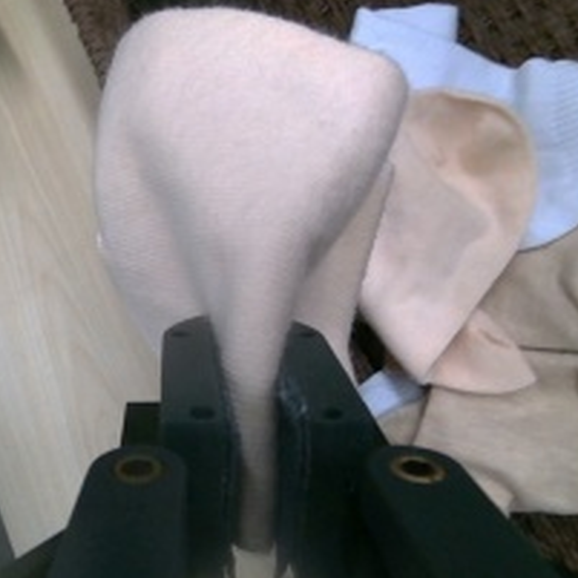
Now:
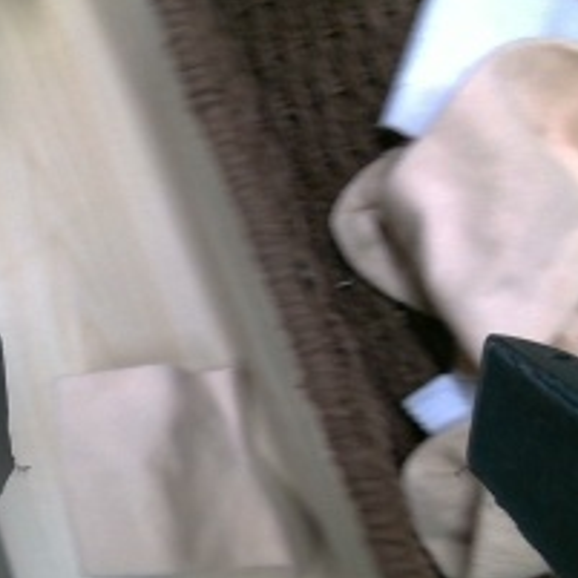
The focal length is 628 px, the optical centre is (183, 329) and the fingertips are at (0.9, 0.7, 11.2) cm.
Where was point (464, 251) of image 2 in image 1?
[380, 265]
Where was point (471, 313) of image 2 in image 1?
[389, 317]
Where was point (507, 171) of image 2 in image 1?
[409, 197]
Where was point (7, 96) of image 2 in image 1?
[1, 158]
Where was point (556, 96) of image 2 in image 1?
[446, 133]
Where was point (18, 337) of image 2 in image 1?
[18, 363]
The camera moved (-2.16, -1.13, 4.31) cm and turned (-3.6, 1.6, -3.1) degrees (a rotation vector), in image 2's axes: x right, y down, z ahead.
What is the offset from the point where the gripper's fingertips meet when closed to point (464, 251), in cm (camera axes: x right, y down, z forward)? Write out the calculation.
In image 1: (380, 265)
Lens distortion: small
Without the rotation = (380, 265) rotated by (3.6, -1.6, 3.1) degrees = (367, 236)
Disparity in x = 367 - 464 = -97 px
Pixels from centre = 367 - 183 = 184 px
Depth = (focal length · move right - pixels from centre · move ahead) / disparity = (628 · (-2.16) - 184 · 4.31) / (-97) = (-1356.48 - 793.04) / (-97) = -2149.52 / (-97) = 22.2 cm
Right of the camera = (x - centre x) · depth / focal length = (464 - 183) · 22.2 / 628 = 9.9 cm
Down from the camera = (y - centre y) · depth / focal length = (251 - 329) · 22.2 / 628 = -2.8 cm
Offset = (right, down, depth) - fingertips = (9.9, -2.8, 22.2) - (0.9, 0.7, 11.2) = (9.0, -3.5, 11.0) cm
Between the fingers? no
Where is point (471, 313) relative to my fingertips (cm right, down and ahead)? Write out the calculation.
In image 1: (389, 317)
Lens distortion: small
Without the rotation = (389, 317) rotated by (3.6, -1.6, 3.1) degrees = (372, 288)
Disparity in x = 372 - 471 = -99 px
Pixels from centre = 372 - 183 = 189 px
Depth = (focal length · move right - pixels from centre · move ahead) / disparity = (628 · (-2.16) - 189 · 4.31) / (-99) = (-1356.48 - 814.59) / (-99) = -2171.07 / (-99) = 21.9 cm
Right of the camera = (x - centre x) · depth / focal length = (471 - 183) · 21.9 / 628 = 10.0 cm
Down from the camera = (y - centre y) · depth / focal length = (313 - 329) · 21.9 / 628 = -0.6 cm
Offset = (right, down, depth) - fingertips = (10.0, -0.6, 21.9) - (0.9, 0.7, 11.2) = (9.1, -1.3, 10.7) cm
Between the fingers? no
